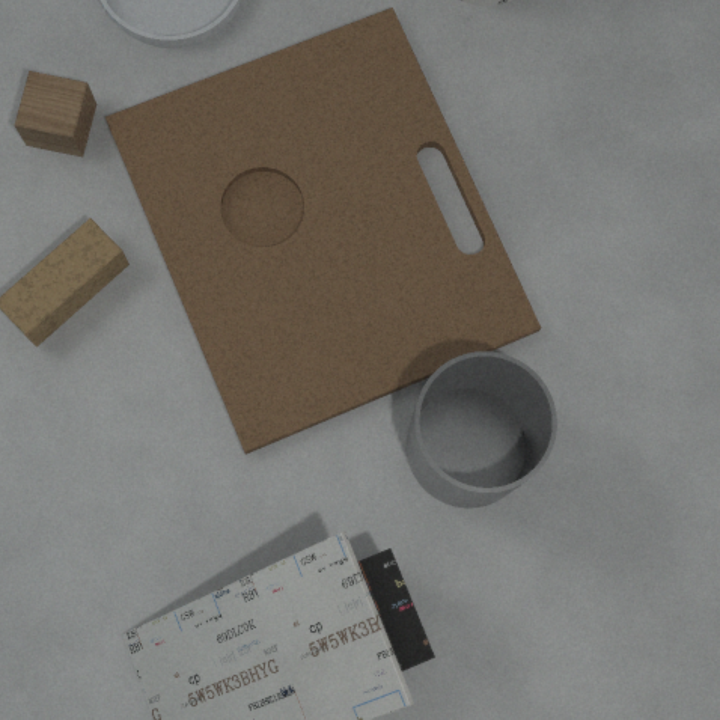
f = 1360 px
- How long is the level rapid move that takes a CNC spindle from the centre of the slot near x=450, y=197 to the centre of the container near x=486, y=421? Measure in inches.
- approx. 5.4 inches
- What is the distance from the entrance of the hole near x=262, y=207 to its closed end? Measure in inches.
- approx. 0.3 inches
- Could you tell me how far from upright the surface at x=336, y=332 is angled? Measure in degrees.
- approx. 90 degrees
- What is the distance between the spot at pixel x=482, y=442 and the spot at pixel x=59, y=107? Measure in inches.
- approx. 11.3 inches
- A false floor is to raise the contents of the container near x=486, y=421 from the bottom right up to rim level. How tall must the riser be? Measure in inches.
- approx. 3.2 inches
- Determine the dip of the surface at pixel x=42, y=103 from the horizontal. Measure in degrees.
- approx. 0 degrees
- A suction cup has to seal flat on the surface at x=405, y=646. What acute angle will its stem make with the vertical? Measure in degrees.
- approx. 0 degrees
